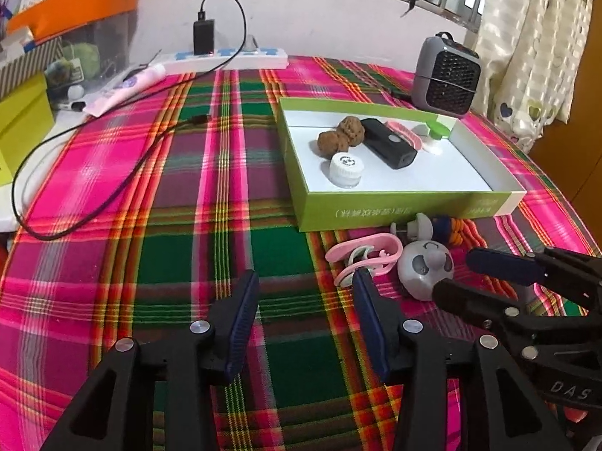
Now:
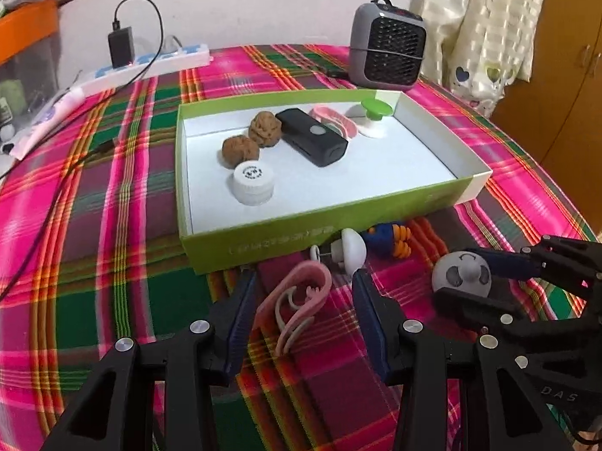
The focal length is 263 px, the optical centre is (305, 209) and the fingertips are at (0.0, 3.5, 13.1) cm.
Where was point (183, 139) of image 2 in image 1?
[286, 126]
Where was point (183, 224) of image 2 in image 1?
[300, 186]
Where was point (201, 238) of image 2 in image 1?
[317, 197]
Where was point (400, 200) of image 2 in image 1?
[457, 200]
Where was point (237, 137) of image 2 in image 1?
[333, 132]
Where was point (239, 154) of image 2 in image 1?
[335, 146]
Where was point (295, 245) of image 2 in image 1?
[382, 219]
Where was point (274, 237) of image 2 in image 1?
[370, 209]
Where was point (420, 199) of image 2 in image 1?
[470, 202]
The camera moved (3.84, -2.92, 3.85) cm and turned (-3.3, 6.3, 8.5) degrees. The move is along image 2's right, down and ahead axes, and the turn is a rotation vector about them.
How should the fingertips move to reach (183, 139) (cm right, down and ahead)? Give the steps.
Match in image 1: (286, 126)
Lens distortion: too large to triangulate
Depth ≈ 18.8 cm
Right of the camera ≈ -9.7 cm
Down from the camera ≈ -5.5 cm
From the fingertips = (right, down, depth) − fingertips = (-9.7, -5.5, 18.8) − (0.0, 3.5, 13.1) = (-9.7, -9.0, 5.7) cm
Is that point where the fingertips would close? no
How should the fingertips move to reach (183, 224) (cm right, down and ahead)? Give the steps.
Match in image 1: (300, 186)
Lens distortion: too large to triangulate
Depth ≈ 11.6 cm
Right of the camera ≈ -5.8 cm
Down from the camera ≈ 0.7 cm
From the fingertips = (right, down, depth) − fingertips = (-5.8, 0.7, 11.6) − (0.0, 3.5, 13.1) = (-5.8, -2.8, -1.5) cm
Is that point where the fingertips would close? no
